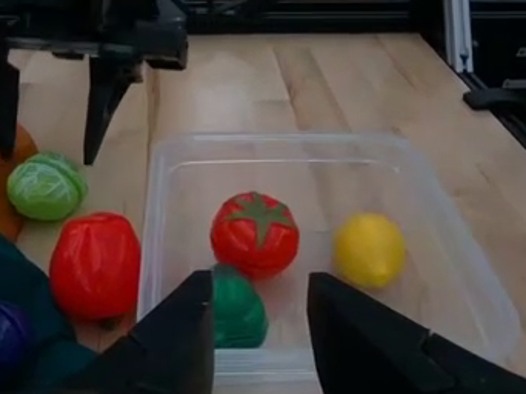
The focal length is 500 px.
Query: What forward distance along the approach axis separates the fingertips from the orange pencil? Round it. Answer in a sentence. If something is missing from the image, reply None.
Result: None
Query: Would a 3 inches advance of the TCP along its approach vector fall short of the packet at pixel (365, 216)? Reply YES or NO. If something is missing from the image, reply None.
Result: None
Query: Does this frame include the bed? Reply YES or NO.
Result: NO.
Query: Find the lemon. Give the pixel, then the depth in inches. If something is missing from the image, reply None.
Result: (371, 248), 11 inches
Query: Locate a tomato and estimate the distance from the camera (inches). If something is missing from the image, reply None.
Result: (254, 231), 11 inches
